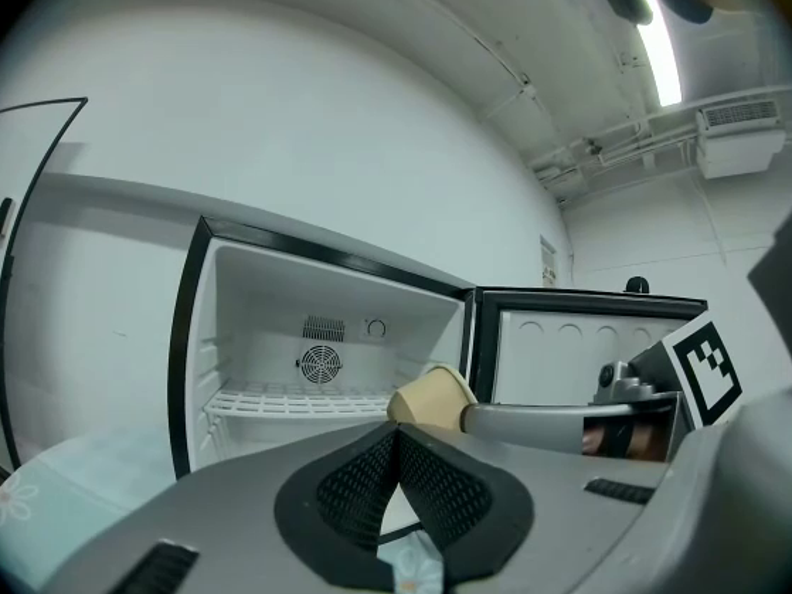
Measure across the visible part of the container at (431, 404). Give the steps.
Actual size ≈ 5.7 cm
Edge pixels: (397, 390), (475, 402)
Size in the image = √((475 − 397)² + (402 − 390)²) = 79 px
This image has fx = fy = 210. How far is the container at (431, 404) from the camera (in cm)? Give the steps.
Distance from the camera = focal length × actual size ÷ size in the image = 210 × 5.7 ÷ 79 = 15.2 cm
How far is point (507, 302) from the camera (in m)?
0.31
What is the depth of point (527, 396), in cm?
28.1
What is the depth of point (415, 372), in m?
0.44
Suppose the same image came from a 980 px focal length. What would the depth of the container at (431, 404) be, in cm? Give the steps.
Distance from the camera = focal length × actual size ÷ size in the image = 980 × 5.7 ÷ 79 = 70.7 cm
